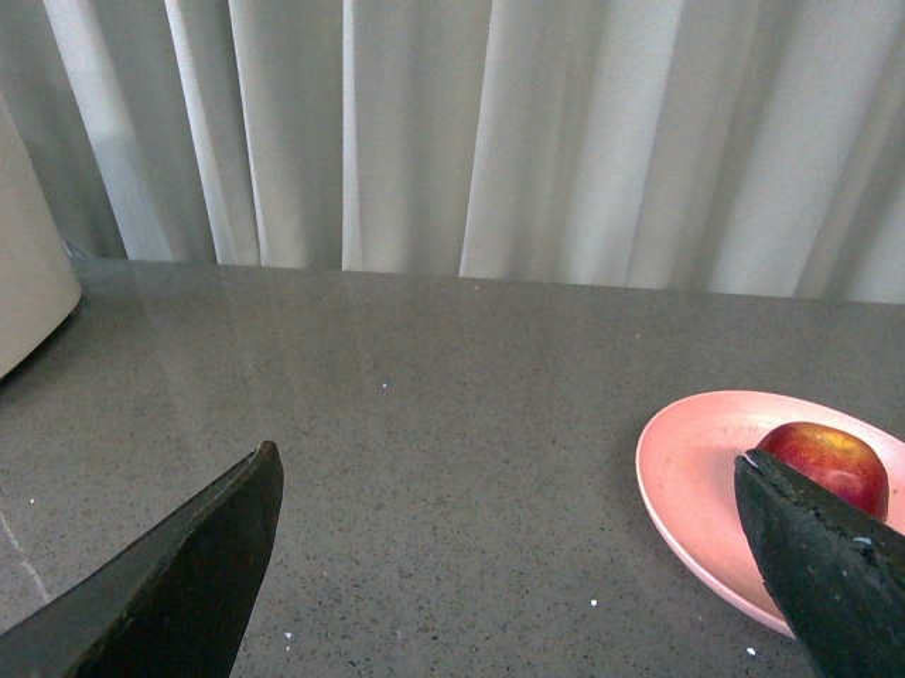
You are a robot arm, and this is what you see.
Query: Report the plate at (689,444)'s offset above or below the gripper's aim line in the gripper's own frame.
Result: The TCP, moving up or down in the gripper's own frame to center on the plate at (689,444), needs to go 22.6 cm down.
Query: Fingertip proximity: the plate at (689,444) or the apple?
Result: In the comparison of the plate and the apple, the gripper's nearest is the apple.
